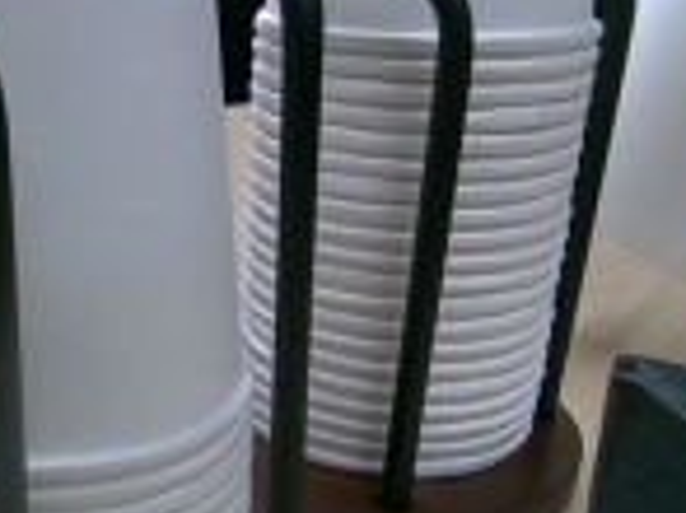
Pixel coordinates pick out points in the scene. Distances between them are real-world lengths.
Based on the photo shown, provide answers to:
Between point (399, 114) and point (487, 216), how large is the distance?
0.029 metres

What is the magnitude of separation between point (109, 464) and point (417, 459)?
3.98 inches

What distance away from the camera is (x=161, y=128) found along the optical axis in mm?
153

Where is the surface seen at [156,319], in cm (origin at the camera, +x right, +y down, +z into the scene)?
(-2.9, 1.0, 15.6)

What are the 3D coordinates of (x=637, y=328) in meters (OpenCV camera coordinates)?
(0.097, 0.026, 0.375)

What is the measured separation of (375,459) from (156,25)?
12.5 cm

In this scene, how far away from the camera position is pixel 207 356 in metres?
0.168

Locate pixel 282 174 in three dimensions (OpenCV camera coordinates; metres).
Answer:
(-0.011, -0.014, 0.175)

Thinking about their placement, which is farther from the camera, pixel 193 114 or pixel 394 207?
pixel 394 207

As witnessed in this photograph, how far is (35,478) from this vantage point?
0.491ft

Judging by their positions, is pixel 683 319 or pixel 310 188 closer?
pixel 310 188

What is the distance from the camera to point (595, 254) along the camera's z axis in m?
0.449

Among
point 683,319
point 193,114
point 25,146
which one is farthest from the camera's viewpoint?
point 683,319

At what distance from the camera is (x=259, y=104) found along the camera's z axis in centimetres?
23.9

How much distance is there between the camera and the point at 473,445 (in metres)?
0.243

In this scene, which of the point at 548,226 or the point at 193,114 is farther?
the point at 548,226

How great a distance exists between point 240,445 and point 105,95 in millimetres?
69

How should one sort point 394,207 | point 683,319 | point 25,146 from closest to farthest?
1. point 25,146
2. point 394,207
3. point 683,319

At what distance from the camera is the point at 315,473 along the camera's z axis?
24.0 centimetres

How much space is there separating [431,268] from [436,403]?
4.0 centimetres

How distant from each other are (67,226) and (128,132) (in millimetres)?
16

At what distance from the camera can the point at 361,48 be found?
0.212 m

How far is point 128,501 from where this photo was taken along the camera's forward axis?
157mm
